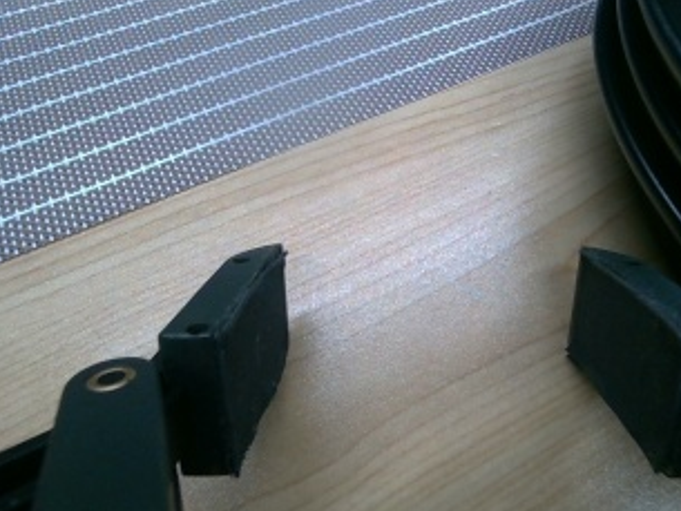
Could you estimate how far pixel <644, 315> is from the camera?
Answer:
About 2.7 inches.
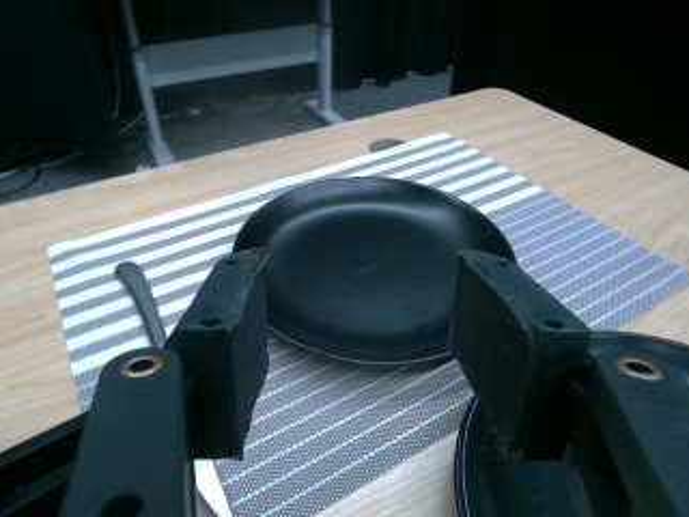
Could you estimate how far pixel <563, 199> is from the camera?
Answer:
About 18.5 inches.
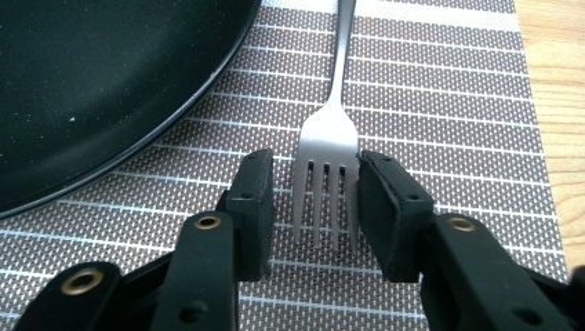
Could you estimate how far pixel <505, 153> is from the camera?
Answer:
About 4.7 inches.
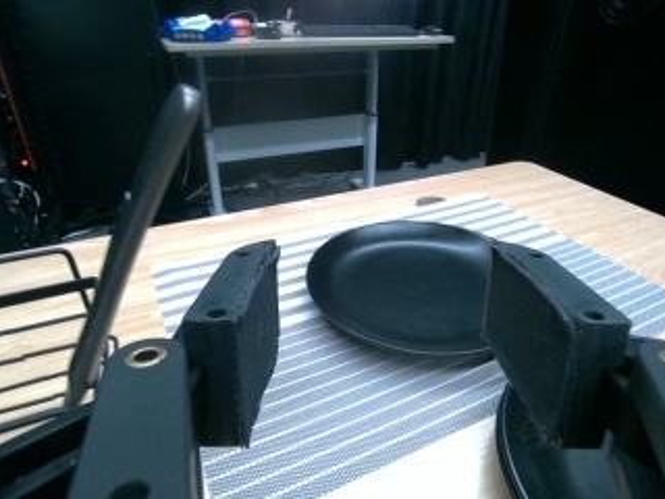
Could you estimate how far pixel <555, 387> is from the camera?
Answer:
About 2.9 inches.
